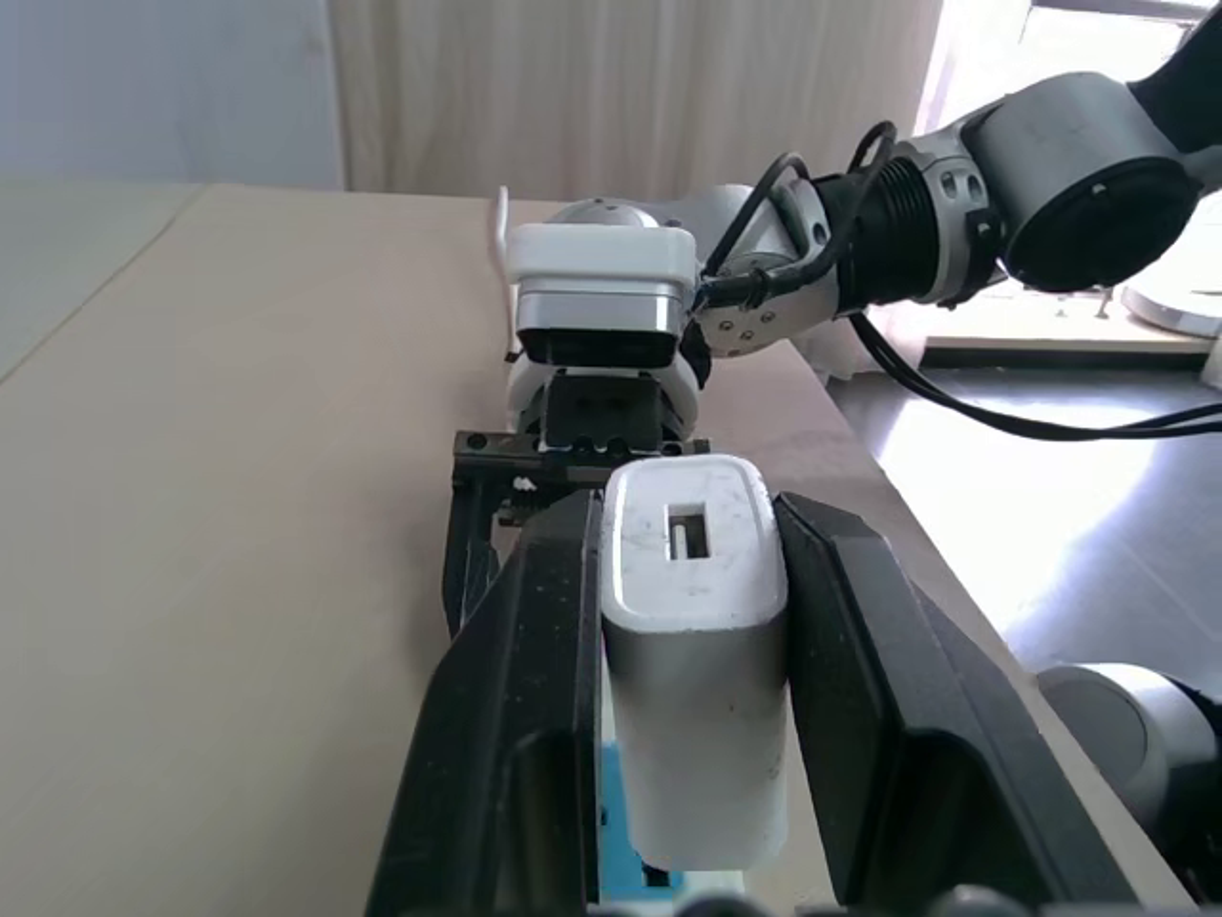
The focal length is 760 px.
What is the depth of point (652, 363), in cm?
20.7
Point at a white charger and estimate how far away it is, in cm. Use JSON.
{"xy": [695, 669], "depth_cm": 8.4}
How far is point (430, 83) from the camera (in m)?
1.18
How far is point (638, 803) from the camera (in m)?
0.10
